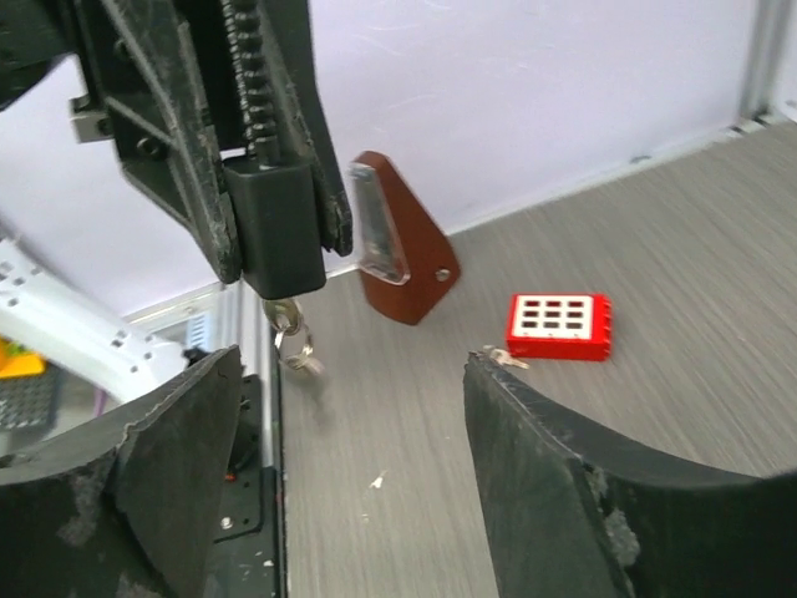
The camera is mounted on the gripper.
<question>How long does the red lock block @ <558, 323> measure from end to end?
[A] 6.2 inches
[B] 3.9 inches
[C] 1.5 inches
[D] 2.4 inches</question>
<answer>[B] 3.9 inches</answer>
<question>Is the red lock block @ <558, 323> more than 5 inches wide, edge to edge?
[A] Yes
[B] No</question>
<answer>[B] No</answer>
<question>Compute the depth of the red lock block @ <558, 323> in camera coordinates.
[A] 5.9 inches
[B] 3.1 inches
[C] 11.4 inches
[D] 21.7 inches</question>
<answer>[D] 21.7 inches</answer>
